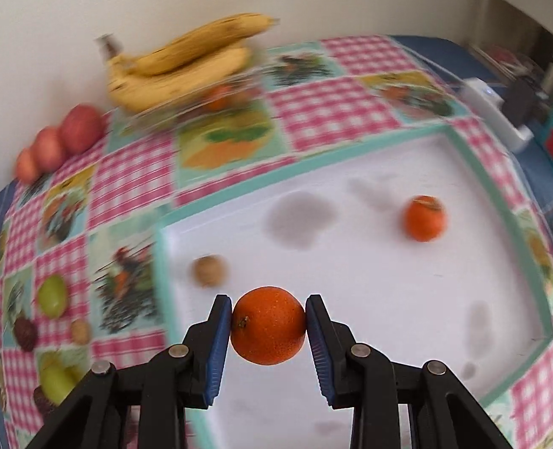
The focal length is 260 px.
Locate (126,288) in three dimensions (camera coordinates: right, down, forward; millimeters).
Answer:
(-141, 59, 210)

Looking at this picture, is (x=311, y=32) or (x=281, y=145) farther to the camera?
(x=311, y=32)

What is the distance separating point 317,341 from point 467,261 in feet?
0.560

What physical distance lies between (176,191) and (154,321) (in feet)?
0.407

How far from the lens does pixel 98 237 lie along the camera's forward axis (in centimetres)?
23.5

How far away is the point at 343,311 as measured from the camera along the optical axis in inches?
6.91

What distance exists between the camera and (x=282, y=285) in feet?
0.623

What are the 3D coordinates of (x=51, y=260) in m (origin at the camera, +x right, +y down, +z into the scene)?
(-0.285, 0.042, 0.236)

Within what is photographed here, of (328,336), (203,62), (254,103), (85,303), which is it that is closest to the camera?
(328,336)

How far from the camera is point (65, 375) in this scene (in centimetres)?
15.6

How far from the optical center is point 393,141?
20.8 cm

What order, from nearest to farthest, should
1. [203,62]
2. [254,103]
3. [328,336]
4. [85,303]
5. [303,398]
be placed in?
[328,336] < [303,398] < [85,303] < [203,62] < [254,103]

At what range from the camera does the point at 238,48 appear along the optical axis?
25.5 cm

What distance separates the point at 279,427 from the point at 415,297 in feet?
0.453

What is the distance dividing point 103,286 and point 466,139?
1.373ft

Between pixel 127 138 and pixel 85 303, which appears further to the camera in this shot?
pixel 127 138

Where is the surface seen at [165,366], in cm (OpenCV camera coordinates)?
(-3.2, 4.1, 6.3)

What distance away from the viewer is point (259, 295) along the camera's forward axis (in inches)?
4.36

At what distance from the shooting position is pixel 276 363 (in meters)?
0.108

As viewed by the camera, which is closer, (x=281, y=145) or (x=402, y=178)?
(x=402, y=178)

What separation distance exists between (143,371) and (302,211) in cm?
17.2

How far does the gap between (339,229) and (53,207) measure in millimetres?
376

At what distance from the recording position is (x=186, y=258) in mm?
209
